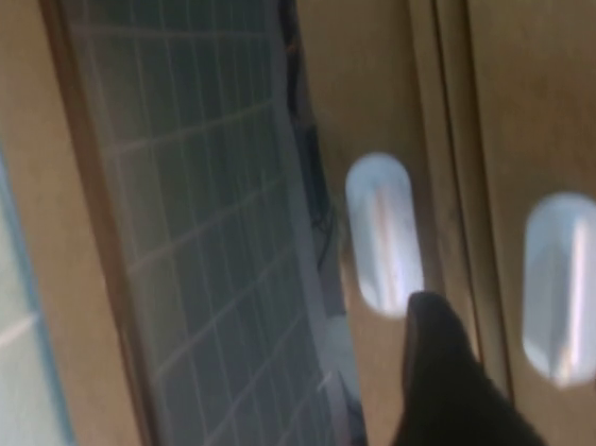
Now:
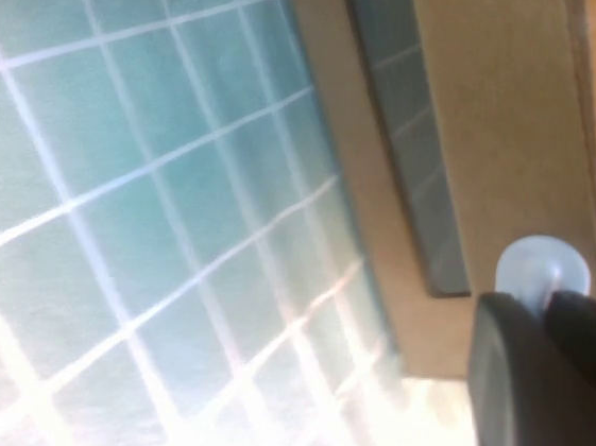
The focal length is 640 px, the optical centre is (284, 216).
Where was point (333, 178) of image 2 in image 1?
[20, 324]
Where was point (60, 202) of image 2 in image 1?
out of view
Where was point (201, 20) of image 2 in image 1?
out of view
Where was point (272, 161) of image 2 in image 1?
out of view
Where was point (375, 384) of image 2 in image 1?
out of view
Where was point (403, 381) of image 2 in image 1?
out of view
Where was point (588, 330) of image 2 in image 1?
on the gripper
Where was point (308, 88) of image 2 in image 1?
out of view
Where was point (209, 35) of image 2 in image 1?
out of view
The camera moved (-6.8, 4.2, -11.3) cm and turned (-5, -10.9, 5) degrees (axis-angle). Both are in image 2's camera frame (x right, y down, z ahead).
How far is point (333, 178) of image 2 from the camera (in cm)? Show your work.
Match in image 1: (20, 324)
Lens distortion: small
Corrected for the turn = (20, 324) rotated by (5, 10.9, -5) degrees = (163, 279)
Shift in x = 163 − 333 = -170 px
Pixels from centre = 163 − 284 = -121 px
Depth = (focal length × move right − pixels from centre × move ahead) / shift = (640 × (-6.8) − (-121) × (-11.3)) / (-170) = (-4352 − 1367.3) / (-170) = -5719.3 / (-170) = 33.6 cm
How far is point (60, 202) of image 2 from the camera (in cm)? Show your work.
Match in image 1: out of view, so can't triangulate
Estimated depth ≈ 21.6 cm
